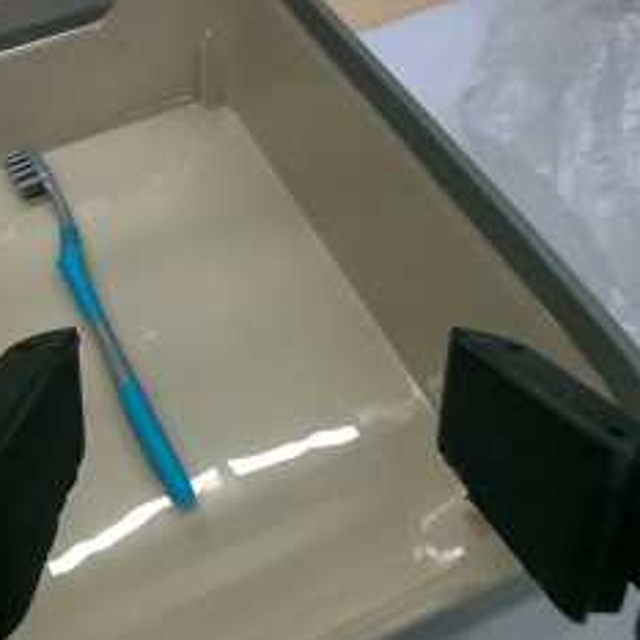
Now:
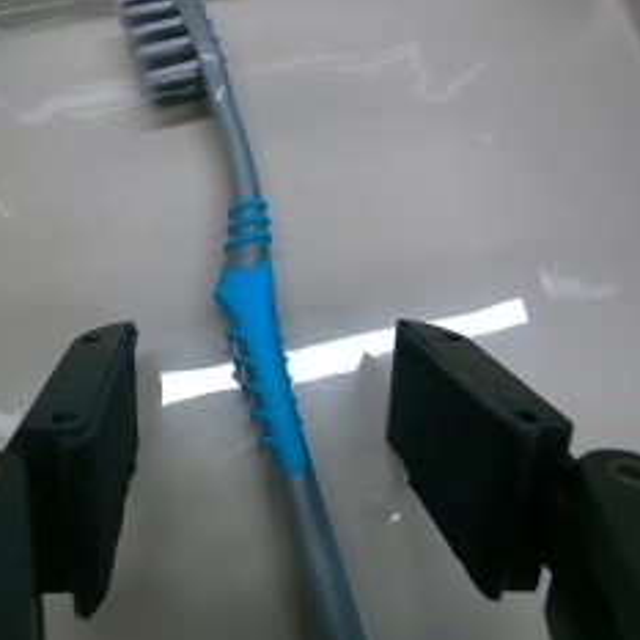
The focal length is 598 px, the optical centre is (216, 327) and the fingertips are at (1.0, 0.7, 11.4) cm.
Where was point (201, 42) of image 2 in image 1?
[38, 168]
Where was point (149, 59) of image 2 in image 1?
[16, 179]
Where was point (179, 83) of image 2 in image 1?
[32, 187]
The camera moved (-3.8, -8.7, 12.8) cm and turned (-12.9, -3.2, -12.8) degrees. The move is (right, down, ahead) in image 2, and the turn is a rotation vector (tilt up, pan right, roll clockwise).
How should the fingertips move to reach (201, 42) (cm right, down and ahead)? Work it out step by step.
In image 1: (38, 168)
Lens distortion: small
With the camera's turn undone = (38, 168) rotated by (12.9, 3.2, 12.8) degrees = (117, -20)
Disparity in x = 117 - 201 = -84 px
Pixels from centre = 117 - 216 = -99 px
Depth = (focal length × move right - pixels from centre × move ahead) / disparity = (598 × (-3.8) - (-99) × 12.8) / (-84) = (-2272.4 - (-1267.2)) / (-84) = -1005.2 / (-84) = 12.0 cm
Right of the camera = (x - centre x) × depth / focal length = (201 - 216) × 12.0 / 598 = -0.3 cm
Down from the camera = (y - centre y) × depth / focal length = (42 - 327) × 12.0 / 598 = -5.7 cm
Offset = (right, down, depth) - fingertips = (-0.3, -5.7, 12.0) - (1.0, 0.7, 11.4) = (-1.3, -6.4, 0.6) cm
Is that point where the fingertips would close? no
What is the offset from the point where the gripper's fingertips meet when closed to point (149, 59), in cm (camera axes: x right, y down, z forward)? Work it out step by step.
In image 1: (16, 179)
Lens distortion: small
With the camera's turn undone = (16, 179) rotated by (12.9, 3.2, 12.8) degrees = (91, -12)
Disparity in y = -12 - 59 = -71 px
Pixels from centre = -12 - 327 = -339 px
Depth = (focal length × move down - pixels from centre × move ahead) / disparity = (598 × (-8.7) - (-339) × 12.8) / (-71) = (-5202.6 - (-4339.2)) / (-71) = -863.4 / (-71) = 12.2 cm
Right of the camera = (x - centre x) × depth / focal length = (149 - 216) × 12.2 / 598 = -1.4 cm
Down from the camera = (y - centre y) × depth / focal length = (59 - 327) × 12.2 / 598 = -5.5 cm
Offset = (right, down, depth) - fingertips = (-1.4, -5.5, 12.2) - (1.0, 0.7, 11.4) = (-2.4, -6.2, 0.8) cm
Is that point where the fingertips would close? no
